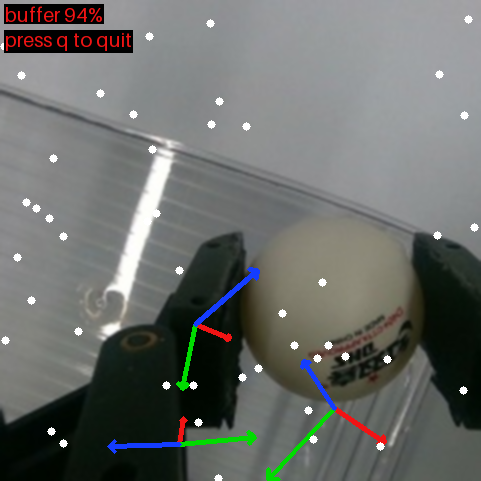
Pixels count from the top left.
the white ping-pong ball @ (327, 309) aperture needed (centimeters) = 3.5
